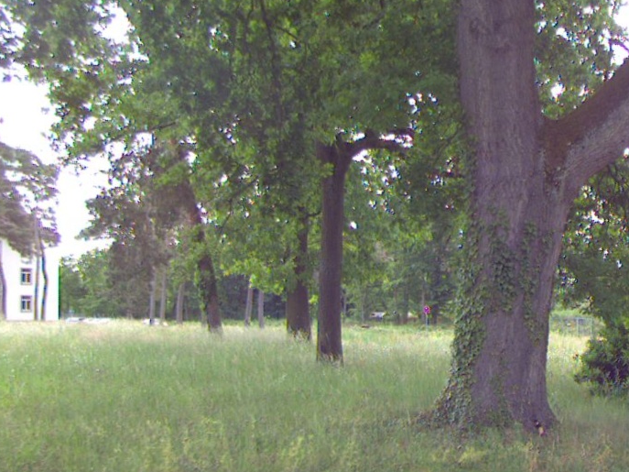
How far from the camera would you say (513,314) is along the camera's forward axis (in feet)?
32.3

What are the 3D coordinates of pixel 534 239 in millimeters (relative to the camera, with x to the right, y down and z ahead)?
(2416, 30, 9735)

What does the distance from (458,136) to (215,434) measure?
4.00 metres

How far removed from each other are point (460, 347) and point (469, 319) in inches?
13.9

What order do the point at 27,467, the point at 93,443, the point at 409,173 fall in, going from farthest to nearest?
the point at 409,173 → the point at 93,443 → the point at 27,467

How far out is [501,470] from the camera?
7290mm

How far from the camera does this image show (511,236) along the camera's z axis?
9710mm

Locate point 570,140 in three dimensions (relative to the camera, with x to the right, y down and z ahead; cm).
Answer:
(278, -99, 965)

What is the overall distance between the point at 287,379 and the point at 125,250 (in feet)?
65.7

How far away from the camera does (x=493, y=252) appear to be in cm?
975

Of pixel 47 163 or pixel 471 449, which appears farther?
pixel 47 163

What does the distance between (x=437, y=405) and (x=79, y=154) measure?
1367 centimetres

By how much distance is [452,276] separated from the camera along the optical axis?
1042cm

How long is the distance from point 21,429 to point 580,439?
5.89 meters

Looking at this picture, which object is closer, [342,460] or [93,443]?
[342,460]

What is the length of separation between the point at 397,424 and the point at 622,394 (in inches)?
267

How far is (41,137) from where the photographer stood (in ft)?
62.6

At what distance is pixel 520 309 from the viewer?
9.81m

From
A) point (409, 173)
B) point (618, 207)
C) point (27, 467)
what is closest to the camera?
point (27, 467)

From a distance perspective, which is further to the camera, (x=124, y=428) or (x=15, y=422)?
(x=15, y=422)

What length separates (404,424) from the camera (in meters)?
10.1

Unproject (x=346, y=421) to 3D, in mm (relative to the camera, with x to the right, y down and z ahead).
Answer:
(393, 2081, 10453)

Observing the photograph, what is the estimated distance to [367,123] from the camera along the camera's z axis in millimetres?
9536
